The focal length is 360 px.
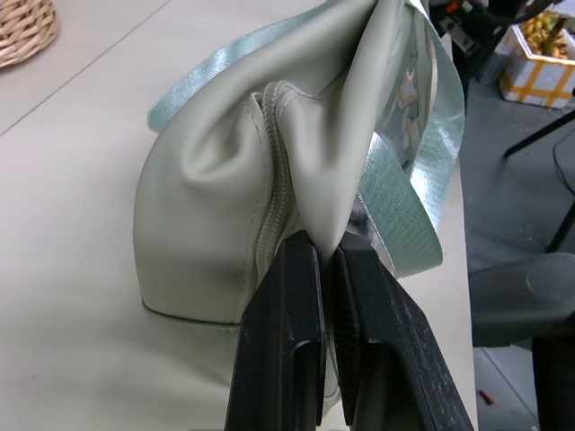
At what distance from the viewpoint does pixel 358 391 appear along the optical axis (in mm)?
65

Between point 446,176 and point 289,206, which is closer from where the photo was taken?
point 289,206

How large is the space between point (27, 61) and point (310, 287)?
1.434 feet

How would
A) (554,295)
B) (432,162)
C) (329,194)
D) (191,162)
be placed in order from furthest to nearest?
(554,295)
(432,162)
(191,162)
(329,194)

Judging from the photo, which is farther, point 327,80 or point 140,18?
point 140,18

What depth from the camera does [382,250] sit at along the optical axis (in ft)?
0.408

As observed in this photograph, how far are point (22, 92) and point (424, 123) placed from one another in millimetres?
362

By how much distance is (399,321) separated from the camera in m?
0.064

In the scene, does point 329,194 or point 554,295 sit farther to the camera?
point 554,295

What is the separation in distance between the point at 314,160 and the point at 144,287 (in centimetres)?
7.4

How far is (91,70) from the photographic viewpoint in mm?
358

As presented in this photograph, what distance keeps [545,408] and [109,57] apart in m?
0.659

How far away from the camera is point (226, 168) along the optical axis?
0.342 ft

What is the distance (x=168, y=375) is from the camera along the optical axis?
184 mm

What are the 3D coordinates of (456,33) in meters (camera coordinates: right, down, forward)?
(0.154, -0.168, 0.319)

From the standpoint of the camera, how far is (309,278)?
69mm

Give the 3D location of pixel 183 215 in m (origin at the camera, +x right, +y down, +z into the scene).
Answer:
(-0.032, -0.001, 0.108)

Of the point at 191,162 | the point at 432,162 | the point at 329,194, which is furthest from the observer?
the point at 432,162

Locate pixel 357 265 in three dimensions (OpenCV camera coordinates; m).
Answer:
(0.014, 0.010, 0.073)

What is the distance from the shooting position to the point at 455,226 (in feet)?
0.879

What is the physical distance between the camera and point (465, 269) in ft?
0.800

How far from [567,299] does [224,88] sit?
44.1 cm

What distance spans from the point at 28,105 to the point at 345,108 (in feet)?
1.120
